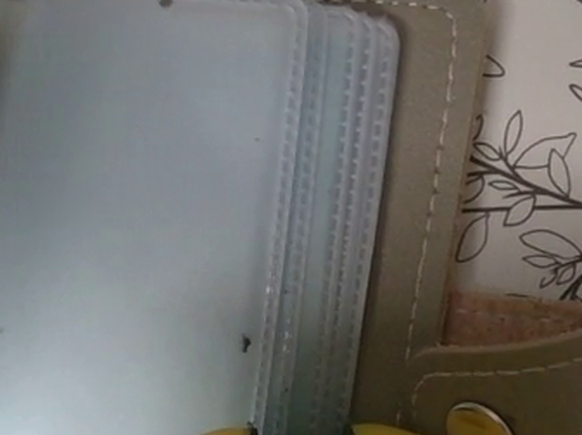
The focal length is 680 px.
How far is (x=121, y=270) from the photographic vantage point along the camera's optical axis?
0.100 meters

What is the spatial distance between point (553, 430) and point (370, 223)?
0.108ft

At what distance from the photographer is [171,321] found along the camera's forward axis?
97 mm

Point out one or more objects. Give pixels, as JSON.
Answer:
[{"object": "stacked clear sleeves", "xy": [318, 270]}]

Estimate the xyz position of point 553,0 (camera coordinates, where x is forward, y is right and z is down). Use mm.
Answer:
(89, 35, -29)

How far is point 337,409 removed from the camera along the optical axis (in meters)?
0.091

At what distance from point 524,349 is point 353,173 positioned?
3.0 cm

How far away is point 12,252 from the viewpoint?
0.108 metres

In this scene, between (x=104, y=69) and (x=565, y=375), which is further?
(x=104, y=69)

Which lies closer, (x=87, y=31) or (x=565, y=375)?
(x=565, y=375)

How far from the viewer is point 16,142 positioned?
0.352 feet

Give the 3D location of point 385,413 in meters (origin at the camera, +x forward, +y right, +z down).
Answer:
(0.091, 0.013, 0.026)

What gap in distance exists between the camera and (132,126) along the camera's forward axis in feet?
0.323

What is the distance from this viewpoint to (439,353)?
8.3 centimetres

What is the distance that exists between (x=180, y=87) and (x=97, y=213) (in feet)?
0.076

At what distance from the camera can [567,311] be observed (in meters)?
0.086
